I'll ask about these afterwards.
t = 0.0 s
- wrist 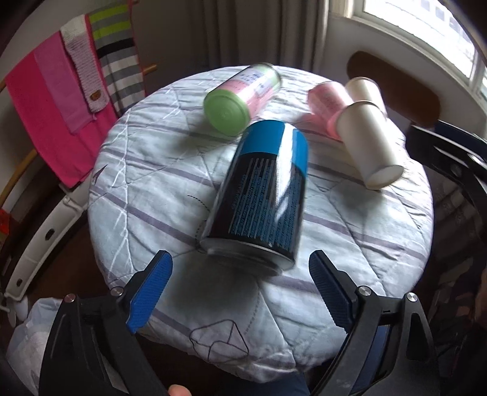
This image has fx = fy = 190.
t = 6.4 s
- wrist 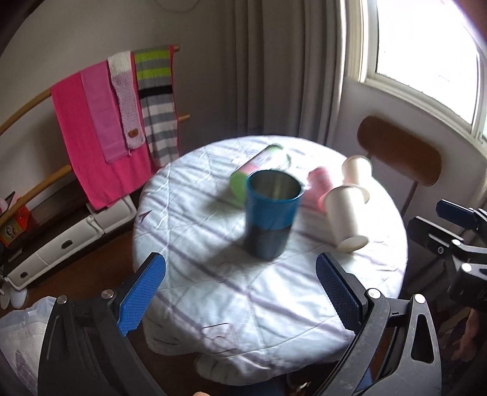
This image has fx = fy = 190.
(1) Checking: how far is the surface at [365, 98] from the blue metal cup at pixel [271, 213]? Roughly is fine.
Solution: Around 872 mm.
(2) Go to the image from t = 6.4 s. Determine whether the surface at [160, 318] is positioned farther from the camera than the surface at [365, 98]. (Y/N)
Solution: N.
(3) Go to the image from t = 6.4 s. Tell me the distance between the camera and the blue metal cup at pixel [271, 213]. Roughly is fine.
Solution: Around 195 mm.
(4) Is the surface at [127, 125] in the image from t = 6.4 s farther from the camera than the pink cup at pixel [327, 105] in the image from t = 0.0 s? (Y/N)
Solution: Y.
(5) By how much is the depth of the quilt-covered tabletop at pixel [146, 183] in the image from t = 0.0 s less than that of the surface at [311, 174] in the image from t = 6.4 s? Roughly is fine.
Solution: 141 mm.
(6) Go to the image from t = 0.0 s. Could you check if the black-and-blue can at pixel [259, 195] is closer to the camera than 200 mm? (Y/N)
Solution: Y.
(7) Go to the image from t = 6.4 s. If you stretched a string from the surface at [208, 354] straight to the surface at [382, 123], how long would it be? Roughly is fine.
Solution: Around 938 mm.
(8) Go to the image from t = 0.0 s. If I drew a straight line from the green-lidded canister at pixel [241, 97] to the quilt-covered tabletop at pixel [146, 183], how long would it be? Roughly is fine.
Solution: Around 139 mm.
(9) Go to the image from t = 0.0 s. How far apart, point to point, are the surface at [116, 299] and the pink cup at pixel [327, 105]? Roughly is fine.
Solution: Around 274 mm.
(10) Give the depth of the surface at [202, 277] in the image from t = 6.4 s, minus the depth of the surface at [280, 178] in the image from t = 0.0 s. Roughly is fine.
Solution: 117 mm.
